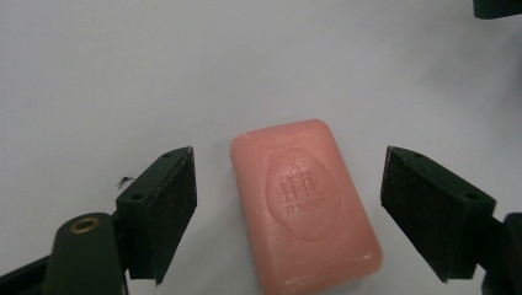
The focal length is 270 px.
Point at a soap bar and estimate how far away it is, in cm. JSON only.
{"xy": [315, 247], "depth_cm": 10.7}
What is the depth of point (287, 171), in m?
0.121
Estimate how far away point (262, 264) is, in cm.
10.7
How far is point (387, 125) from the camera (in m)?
0.168
